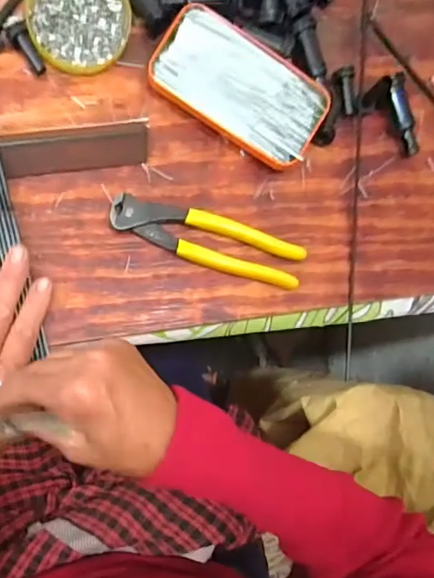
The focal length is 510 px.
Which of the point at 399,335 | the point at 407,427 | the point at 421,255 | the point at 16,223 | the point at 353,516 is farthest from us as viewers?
the point at 399,335

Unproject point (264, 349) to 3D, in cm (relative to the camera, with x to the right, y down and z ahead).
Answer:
(10.8, 15.4, 125.3)

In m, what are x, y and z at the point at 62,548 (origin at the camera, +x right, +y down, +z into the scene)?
(-0.150, 0.256, 0.448)

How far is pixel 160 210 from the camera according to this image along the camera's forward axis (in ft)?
1.449

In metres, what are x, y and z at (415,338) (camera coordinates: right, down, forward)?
(0.360, 0.104, 1.024)

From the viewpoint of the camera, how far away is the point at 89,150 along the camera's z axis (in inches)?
17.45

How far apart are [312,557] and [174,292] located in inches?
9.20

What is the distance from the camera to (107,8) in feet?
1.554

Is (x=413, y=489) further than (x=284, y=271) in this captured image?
Yes

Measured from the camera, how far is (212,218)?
0.450 meters

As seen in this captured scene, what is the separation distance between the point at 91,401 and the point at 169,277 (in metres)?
0.179

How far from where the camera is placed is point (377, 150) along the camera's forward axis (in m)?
0.520

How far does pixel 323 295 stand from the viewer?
474 mm

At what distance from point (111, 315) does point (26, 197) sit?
11.8 centimetres

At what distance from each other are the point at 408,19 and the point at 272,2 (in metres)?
0.144

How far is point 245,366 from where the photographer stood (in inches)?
48.83

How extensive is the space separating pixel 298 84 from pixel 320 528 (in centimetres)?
36.4

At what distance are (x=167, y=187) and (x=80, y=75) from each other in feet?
0.383

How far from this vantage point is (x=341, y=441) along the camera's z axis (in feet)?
2.367

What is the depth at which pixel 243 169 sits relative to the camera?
0.480 m

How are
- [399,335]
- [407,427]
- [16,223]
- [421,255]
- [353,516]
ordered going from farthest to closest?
[399,335], [407,427], [421,255], [16,223], [353,516]

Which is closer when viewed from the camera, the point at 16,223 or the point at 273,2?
the point at 16,223
